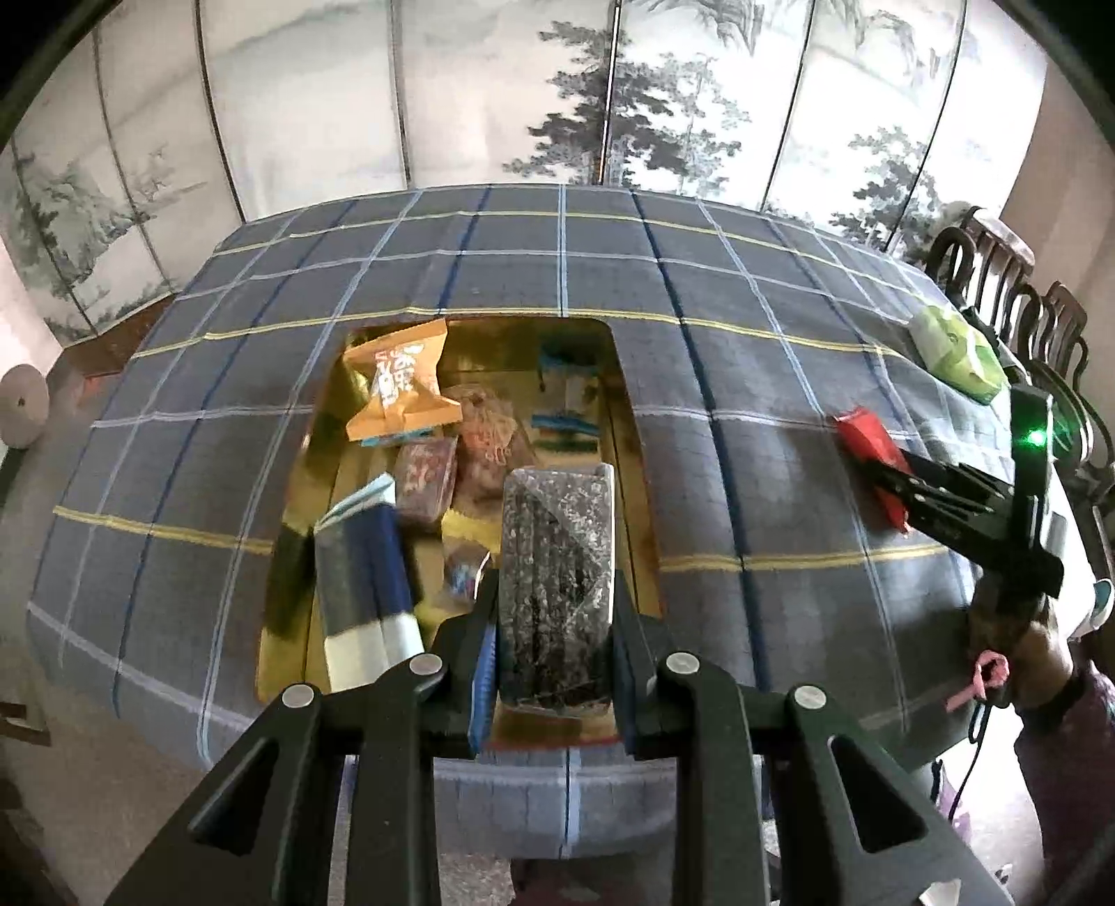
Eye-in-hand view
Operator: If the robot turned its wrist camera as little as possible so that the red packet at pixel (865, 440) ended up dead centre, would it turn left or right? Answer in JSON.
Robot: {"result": "right"}
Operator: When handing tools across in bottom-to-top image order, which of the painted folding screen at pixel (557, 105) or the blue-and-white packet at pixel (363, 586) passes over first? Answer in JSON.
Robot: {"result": "the blue-and-white packet"}
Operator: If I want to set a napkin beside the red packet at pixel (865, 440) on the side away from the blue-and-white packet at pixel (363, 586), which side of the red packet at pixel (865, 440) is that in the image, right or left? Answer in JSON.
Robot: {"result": "right"}
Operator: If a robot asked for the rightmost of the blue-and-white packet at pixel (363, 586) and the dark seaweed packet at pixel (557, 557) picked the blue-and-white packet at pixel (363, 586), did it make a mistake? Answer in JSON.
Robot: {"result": "yes"}
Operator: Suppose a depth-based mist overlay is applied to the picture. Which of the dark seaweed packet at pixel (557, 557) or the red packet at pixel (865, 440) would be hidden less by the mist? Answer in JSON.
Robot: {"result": "the dark seaweed packet"}
